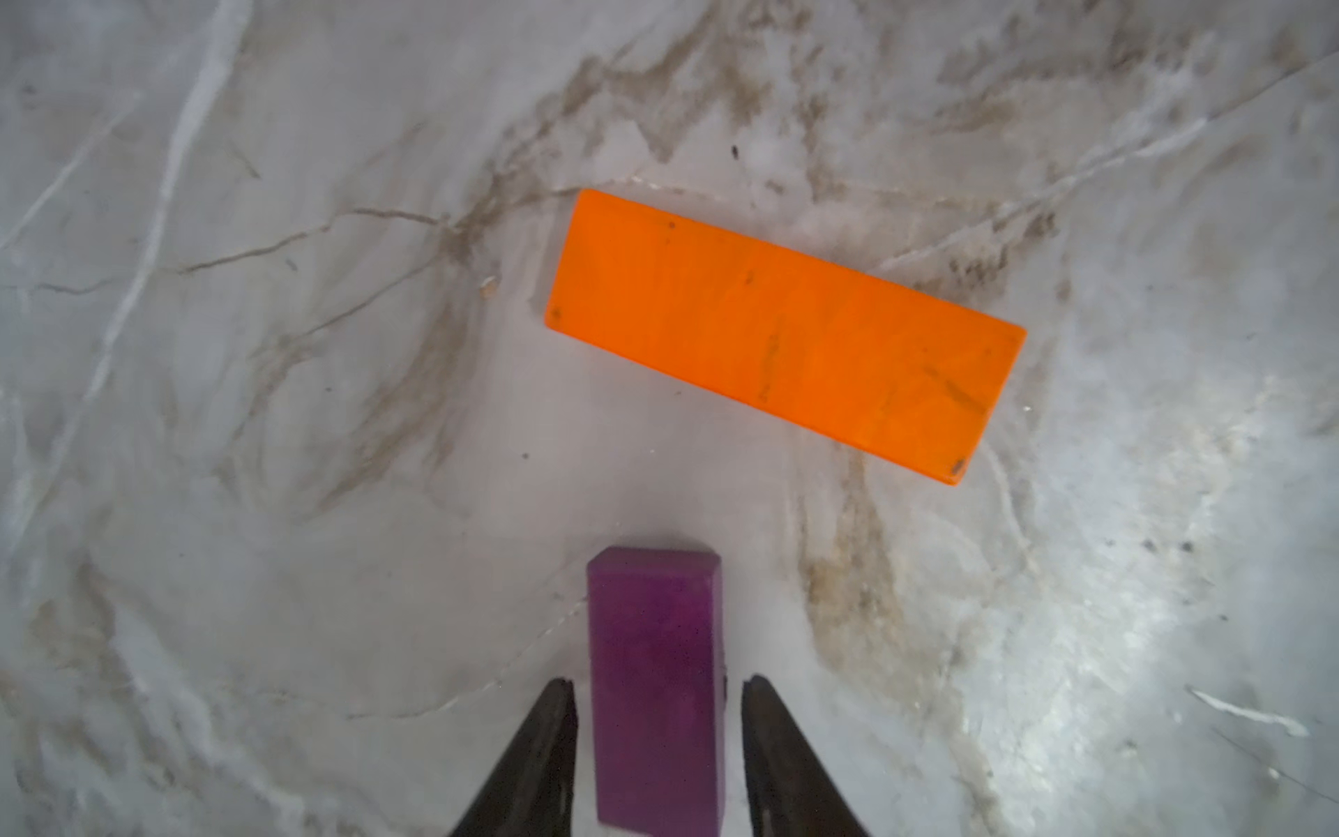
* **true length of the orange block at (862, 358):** 3 inches
